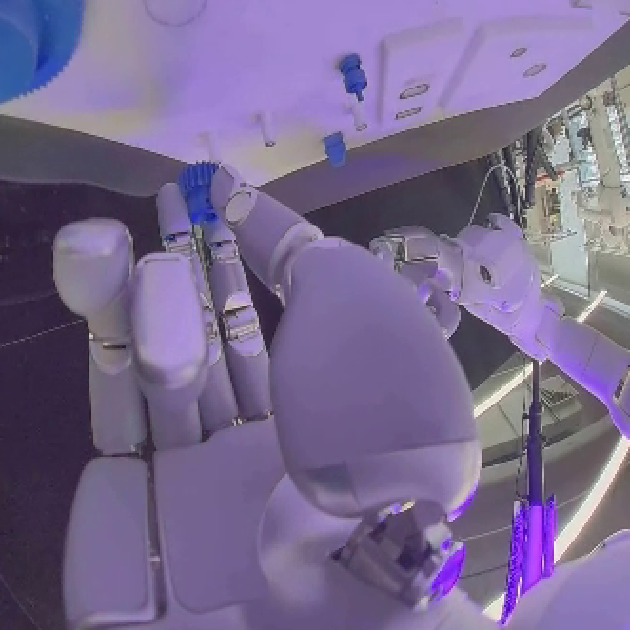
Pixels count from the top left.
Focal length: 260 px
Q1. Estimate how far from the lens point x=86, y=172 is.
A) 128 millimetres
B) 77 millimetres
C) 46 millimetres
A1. A)

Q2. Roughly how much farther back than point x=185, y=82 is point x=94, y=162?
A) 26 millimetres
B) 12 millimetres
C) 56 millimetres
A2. A)

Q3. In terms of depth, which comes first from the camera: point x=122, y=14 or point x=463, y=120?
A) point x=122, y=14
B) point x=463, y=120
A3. A)

